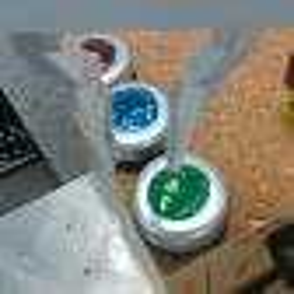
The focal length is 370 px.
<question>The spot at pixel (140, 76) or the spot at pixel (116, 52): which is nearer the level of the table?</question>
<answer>spot at pixel (140, 76)</answer>
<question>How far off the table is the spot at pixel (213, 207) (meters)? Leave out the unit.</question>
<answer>0.035</answer>
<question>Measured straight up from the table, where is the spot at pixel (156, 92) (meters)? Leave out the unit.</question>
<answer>0.038</answer>
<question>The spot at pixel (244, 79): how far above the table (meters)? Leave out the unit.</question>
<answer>0.000</answer>
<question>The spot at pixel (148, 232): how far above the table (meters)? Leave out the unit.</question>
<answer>0.029</answer>
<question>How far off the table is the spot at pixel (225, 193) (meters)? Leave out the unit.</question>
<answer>0.033</answer>
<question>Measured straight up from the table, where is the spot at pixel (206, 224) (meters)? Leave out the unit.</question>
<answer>0.033</answer>
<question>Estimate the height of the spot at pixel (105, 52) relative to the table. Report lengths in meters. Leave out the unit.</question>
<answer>0.042</answer>
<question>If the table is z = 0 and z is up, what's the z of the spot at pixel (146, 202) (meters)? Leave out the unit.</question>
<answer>0.037</answer>
